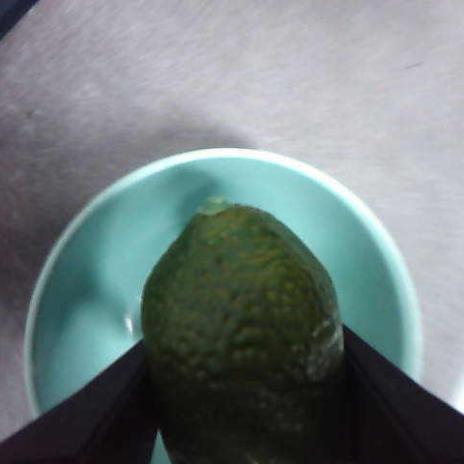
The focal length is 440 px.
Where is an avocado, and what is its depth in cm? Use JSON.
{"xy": [242, 326], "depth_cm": 8.4}
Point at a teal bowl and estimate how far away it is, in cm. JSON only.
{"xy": [83, 323], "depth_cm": 15.1}
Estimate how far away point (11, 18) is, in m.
0.182
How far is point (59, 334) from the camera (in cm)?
13.9
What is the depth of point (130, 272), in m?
0.175
